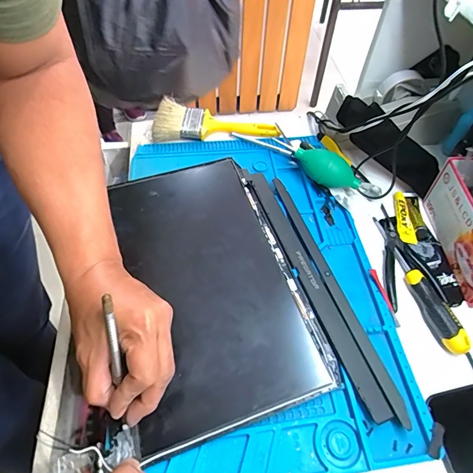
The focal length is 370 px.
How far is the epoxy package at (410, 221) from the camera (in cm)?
53.8
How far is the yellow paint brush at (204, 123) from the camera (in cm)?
64.9
